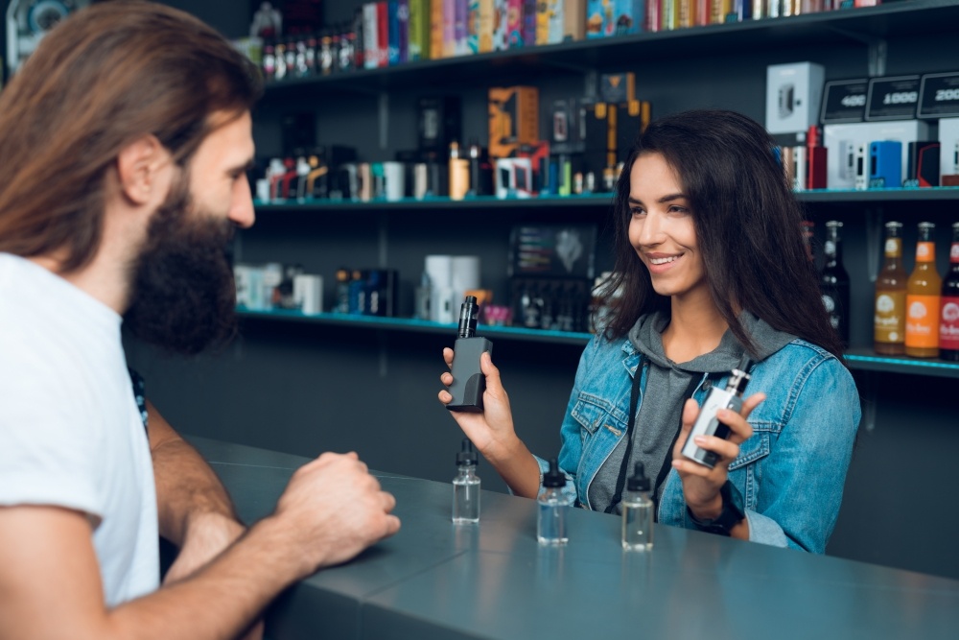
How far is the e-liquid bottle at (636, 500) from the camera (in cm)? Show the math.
Endpoints: (638, 461), (637, 550)
Physical span ≈ 11.2 cm
Span in the image = √((638 - 637)² + (550 - 461)²) = 89 px
Focal length ≈ 970 px
Depth = focal length × physical span / span in the image = 970 × 11.2 / 89 = 122.1 cm
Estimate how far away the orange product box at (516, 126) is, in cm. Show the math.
Endpoints: (510, 86), (510, 156)
Physical span ≈ 24.9 cm
Span in the image = 156 - 86 = 70 px
Depth = focal length × physical span / span in the image = 970 × 24.9 / 70 = 345.0 cm
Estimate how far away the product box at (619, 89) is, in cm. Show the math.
Endpoints: (600, 87), (635, 87)
Physical span ≈ 11.8 cm
Span in the image = 635 - 600 = 35 px
Depth = focal length × physical span / span in the image = 970 × 11.8 / 35 = 327.0 cm
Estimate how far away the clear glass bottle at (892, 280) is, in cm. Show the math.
Endpoints: (893, 221), (888, 354)
Physical span ≈ 37.2 cm
Span in the image = √((893 - 888)² + (354 - 221)²) = 133 px
Depth = focal length × physical span / span in the image = 970 × 37.2 / 133 = 271.3 cm
